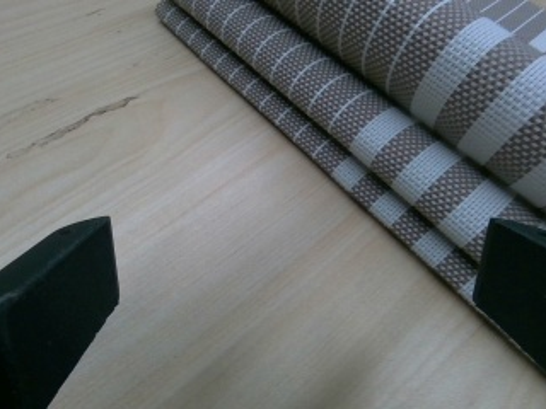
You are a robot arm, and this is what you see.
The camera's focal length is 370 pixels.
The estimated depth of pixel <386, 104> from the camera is 15.6 centimeters.
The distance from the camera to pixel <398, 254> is 15.4 centimeters.
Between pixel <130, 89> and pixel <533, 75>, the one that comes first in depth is pixel <533, 75>.
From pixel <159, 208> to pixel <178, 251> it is 2.2 centimeters.
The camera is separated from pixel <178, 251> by 14.7 centimeters.
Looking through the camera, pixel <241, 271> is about 14.5 centimeters away.
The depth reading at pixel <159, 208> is 15.6 centimeters.
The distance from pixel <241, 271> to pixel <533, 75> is 11.9 centimeters.
